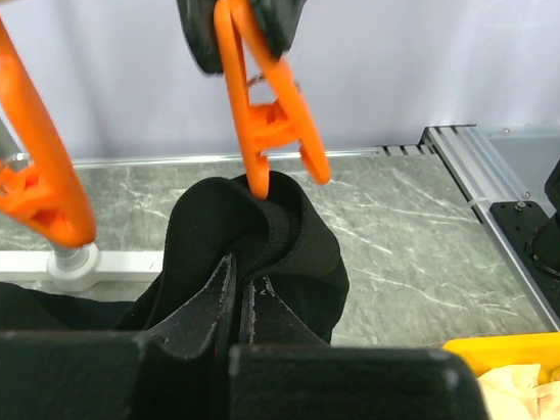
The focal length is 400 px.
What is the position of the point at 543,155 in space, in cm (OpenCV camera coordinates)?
(42.3, -8.7, 66.0)

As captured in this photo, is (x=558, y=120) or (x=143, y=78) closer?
(x=143, y=78)

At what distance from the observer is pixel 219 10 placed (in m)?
0.08

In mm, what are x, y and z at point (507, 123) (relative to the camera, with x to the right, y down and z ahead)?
(399, -153, 721)

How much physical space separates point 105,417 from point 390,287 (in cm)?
46.7

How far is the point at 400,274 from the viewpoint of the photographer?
0.48m

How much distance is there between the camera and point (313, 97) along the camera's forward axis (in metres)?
0.62

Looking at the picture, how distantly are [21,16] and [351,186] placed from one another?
0.48 metres

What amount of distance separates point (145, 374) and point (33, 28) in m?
0.60

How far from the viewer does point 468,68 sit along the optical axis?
0.63m

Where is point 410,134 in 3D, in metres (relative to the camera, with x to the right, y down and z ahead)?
(0.225, -0.131, 0.706)

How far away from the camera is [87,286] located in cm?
43.9

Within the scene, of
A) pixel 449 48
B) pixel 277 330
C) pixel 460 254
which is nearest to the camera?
pixel 277 330

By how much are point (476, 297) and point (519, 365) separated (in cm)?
9.7

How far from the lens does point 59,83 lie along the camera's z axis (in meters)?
0.55

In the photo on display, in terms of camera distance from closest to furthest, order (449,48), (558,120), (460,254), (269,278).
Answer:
(269,278) → (460,254) → (449,48) → (558,120)

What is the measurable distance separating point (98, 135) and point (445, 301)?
21.32 inches

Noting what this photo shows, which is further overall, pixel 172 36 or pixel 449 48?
pixel 449 48

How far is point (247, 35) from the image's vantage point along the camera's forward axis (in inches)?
3.33

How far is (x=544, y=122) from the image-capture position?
0.73m

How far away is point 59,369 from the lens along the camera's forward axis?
0.03m

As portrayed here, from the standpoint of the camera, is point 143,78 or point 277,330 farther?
point 143,78

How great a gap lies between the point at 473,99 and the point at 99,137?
60.8 cm
